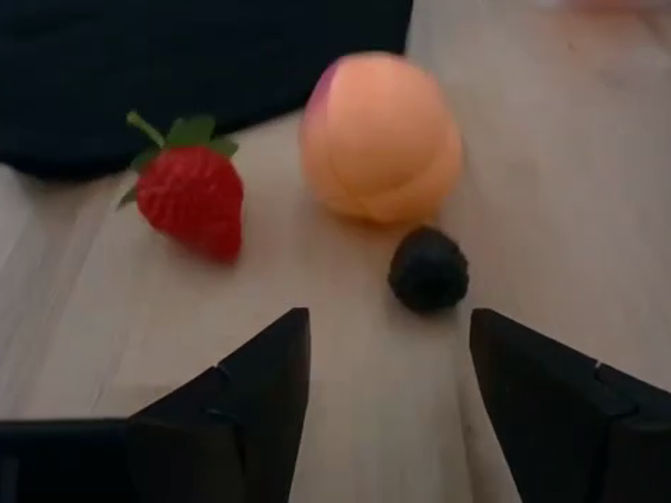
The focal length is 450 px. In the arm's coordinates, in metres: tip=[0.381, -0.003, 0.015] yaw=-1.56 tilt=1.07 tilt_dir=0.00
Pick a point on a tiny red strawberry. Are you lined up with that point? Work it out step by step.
Tiny red strawberry: at (189, 200)
Spot straight below the gripper: (388, 372)
Error right in the image ≈ -0.058 m
Error up in the image ≈ 0.041 m
Image right, in the arm's axes = (cos(yaw), sin(yaw)) = (cos(-1.56), sin(-1.56)) = (0.011, -1.000)
Image up, in the arm's axes = (-sin(yaw), cos(yaw)) = (1.000, 0.011)
Move = error right · image right + error up · image up = -0.058 · (0.011, -1.000) + 0.041 · (1.000, 0.011) = (0.040, 0.058) m
New position = tip + move = (0.381, -0.003) + (0.040, 0.058) = (0.421, 0.055) m
Length of the move = √(0.040² + 0.058²) = 0.070 m
Lined up (within 0.02 m)? 0.070 ≥ 0.02, so no
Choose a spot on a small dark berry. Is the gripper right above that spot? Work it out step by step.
Small dark berry: at (429, 270)
Spot straight below the gripper: (388, 372)
Error right in the image ≈ 0.011 m
Error up in the image ≈ 0.022 m
Image right, in the arm's axes = (cos(yaw), sin(yaw)) = (cos(-1.56), sin(-1.56)) = (0.011, -1.000)
Image up, in the arm's axes = (-sin(yaw), cos(yaw)) = (1.000, 0.011)
Move = error right · image right + error up · image up = 0.011 · (0.011, -1.000) + 0.022 · (1.000, 0.011) = (0.022, -0.011) m
New position = tip + move = (0.381, -0.003) + (0.022, -0.011) = (0.403, -0.014) m
Length of the move = √(0.022² + (-0.011)²) = 0.025 m
Lined up (within 0.02 m)? 0.025 ≥ 0.02, so no
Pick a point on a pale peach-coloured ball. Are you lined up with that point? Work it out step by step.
Pale peach-coloured ball: at (379, 136)
Spot straight below the gripper: (388, 372)
Error right in the image ≈ -0.002 m
Error up in the image ≈ 0.049 m
Image right, in the arm's axes = (cos(yaw), sin(yaw)) = (cos(-1.56), sin(-1.56)) = (0.011, -1.000)
Image up, in the arm's axes = (-sin(yaw), cos(yaw)) = (1.000, 0.011)
Move = error right · image right + error up · image up = -0.002 · (0.011, -1.000) + 0.049 · (1.000, 0.011) = (0.049, 0.003) m
New position = tip + move = (0.381, -0.003) + (0.049, 0.003) = (0.430, 0.000) m
Length of the move = √(0.049² + 0.003²) = 0.049 m
Lined up (within 0.02 m)? 0.049 ≥ 0.02, so no
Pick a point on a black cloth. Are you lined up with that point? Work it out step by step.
Black cloth: at (182, 70)
Spot straight below the gripper: (388, 372)
Error right in the image ≈ -0.087 m
Error up in the image ≈ 0.140 m
Image right, in the arm's axes = (cos(yaw), sin(yaw)) = (cos(-1.56), sin(-1.56)) = (0.011, -1.000)
Image up, in the arm's axes = (-sin(yaw), cos(yaw)) = (1.000, 0.011)
Move = error right · image right + error up · image up = -0.087 · (0.011, -1.000) + 0.140 · (1.000, 0.011) = (0.139, 0.089) m
New position = tip + move = (0.381, -0.003) + (0.139, 0.089) = (0.520, 0.086) m
Length of the move = √(0.139² + 0.089²) = 0.165 m
Lined up (within 0.02 m)? 0.165 ≥ 0.02, so no
